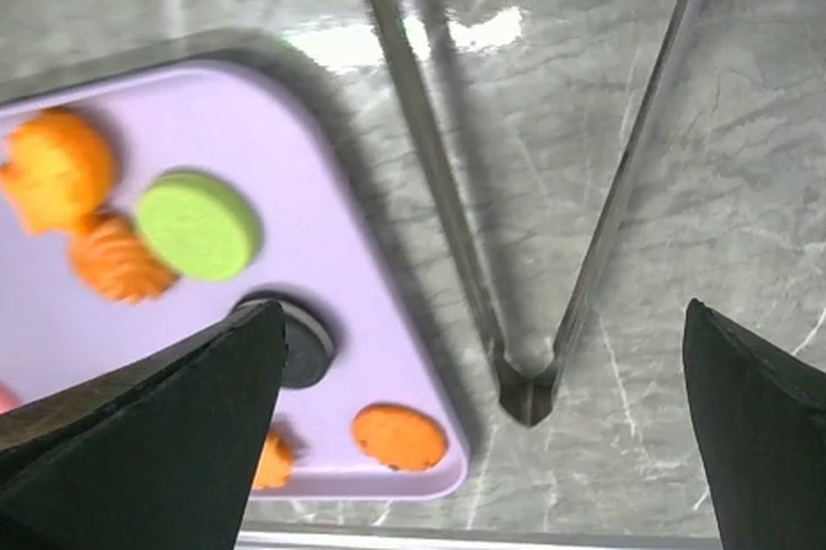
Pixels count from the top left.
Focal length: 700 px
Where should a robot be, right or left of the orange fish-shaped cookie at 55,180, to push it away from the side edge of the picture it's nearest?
left
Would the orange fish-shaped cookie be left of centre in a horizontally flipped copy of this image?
no
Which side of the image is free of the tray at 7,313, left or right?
right
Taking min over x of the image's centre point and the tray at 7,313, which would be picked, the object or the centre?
the object
